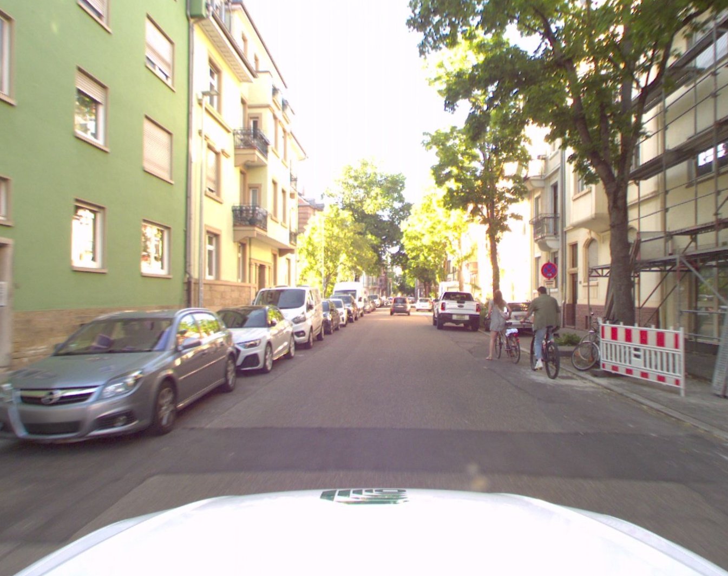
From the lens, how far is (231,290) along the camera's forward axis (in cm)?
2256

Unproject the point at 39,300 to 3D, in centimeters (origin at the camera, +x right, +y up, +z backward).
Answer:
(-660, -25, -1056)

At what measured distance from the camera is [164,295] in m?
16.2

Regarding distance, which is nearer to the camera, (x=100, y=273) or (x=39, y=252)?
(x=39, y=252)

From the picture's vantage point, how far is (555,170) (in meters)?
26.0

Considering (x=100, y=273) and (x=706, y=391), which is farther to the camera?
(x=100, y=273)

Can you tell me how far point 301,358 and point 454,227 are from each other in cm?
2883

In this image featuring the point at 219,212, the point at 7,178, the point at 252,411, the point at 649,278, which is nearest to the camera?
the point at 252,411

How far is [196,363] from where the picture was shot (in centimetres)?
719

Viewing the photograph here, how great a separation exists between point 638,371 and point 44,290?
11718 mm

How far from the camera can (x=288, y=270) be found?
3518 centimetres

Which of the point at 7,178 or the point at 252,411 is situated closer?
the point at 252,411

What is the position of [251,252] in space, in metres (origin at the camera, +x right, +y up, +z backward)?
(-5.49, 1.71, -25.49)

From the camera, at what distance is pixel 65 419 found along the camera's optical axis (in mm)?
5186

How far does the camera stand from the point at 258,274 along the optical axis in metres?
26.5

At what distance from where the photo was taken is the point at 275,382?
9.66m

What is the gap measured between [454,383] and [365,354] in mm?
5212

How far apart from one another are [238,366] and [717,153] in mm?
12502

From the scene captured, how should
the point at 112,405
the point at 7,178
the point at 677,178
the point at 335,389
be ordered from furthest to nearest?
the point at 677,178 → the point at 7,178 → the point at 335,389 → the point at 112,405

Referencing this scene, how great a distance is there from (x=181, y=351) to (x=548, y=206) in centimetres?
2445

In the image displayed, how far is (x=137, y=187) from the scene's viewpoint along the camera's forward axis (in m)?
14.6

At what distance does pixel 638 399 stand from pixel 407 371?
166 inches

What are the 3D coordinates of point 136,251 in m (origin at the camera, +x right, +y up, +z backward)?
(-6.33, 1.01, -14.45)
